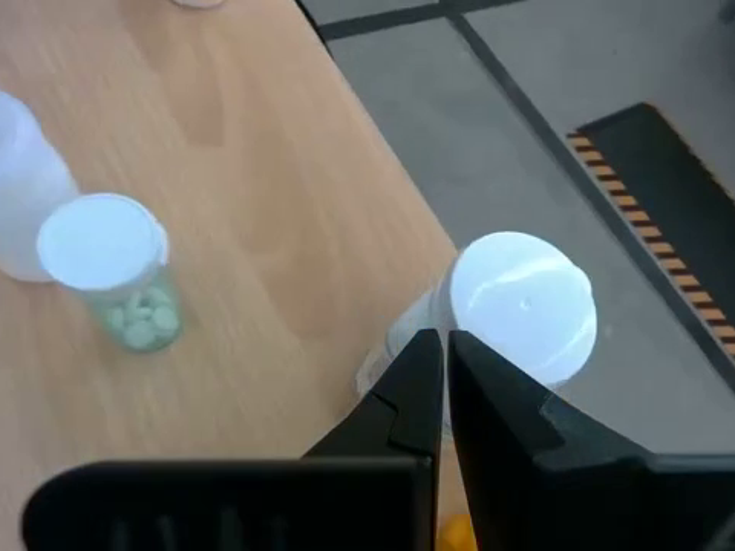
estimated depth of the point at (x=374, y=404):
72 mm.
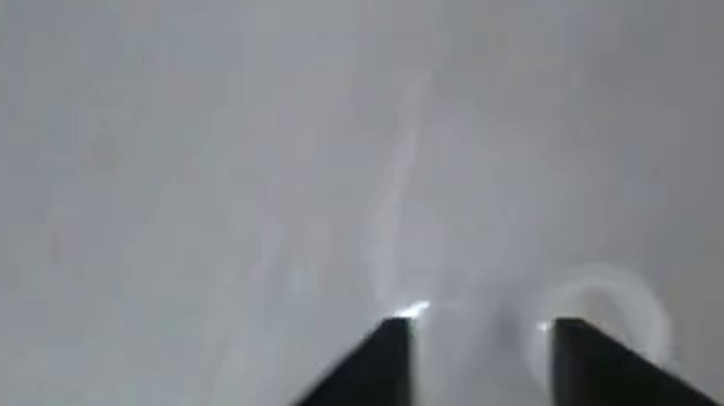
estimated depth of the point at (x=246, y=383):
239 mm.
